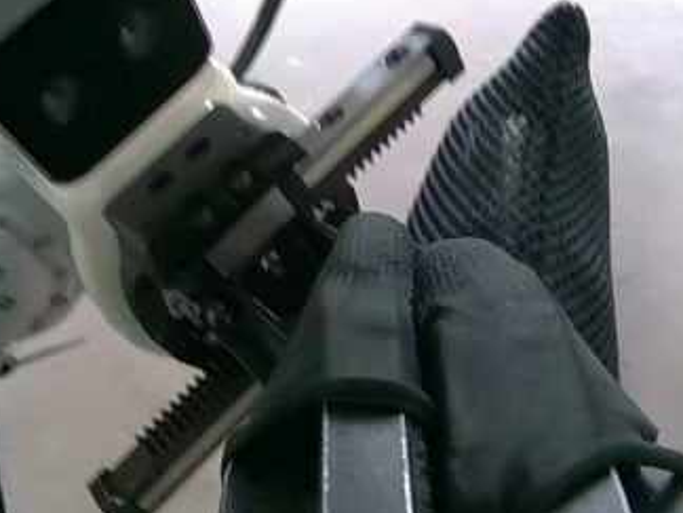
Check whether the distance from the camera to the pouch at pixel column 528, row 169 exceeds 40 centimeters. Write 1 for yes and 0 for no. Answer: 0
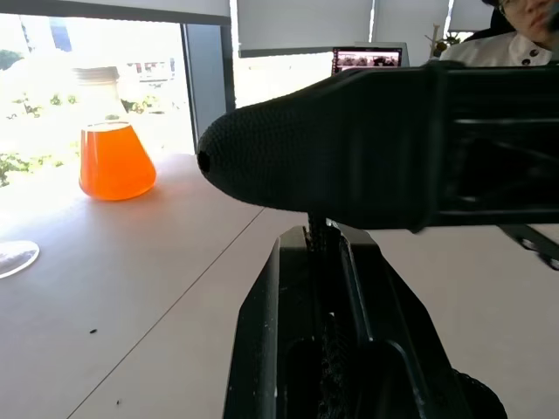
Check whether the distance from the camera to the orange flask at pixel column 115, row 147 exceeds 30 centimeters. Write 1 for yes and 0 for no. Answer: 1
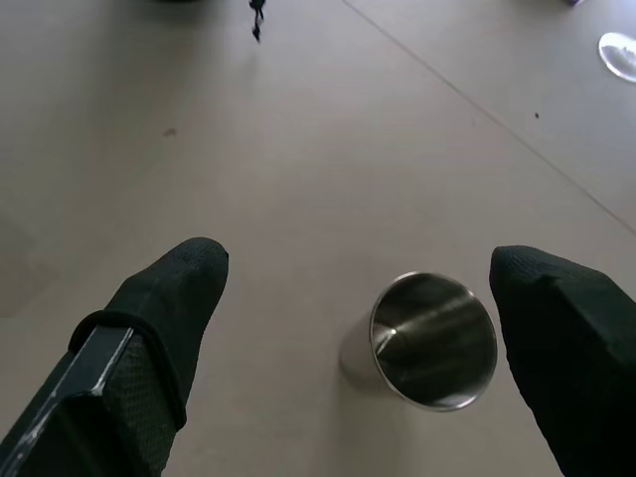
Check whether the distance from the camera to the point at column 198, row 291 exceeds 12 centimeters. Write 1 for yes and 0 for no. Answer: 0
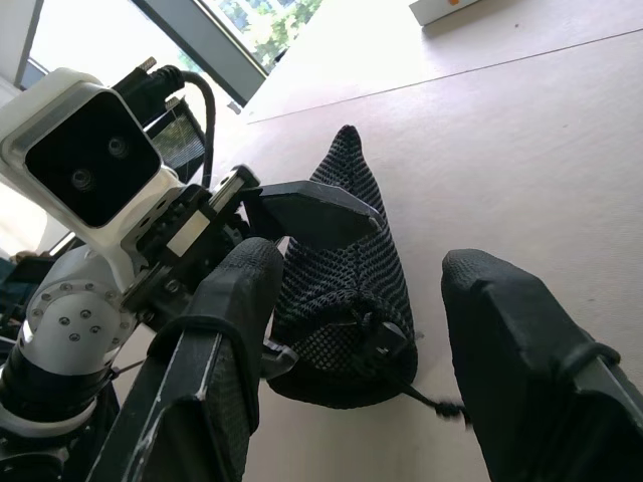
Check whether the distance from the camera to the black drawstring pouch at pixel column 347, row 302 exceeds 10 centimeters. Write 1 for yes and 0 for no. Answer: 1
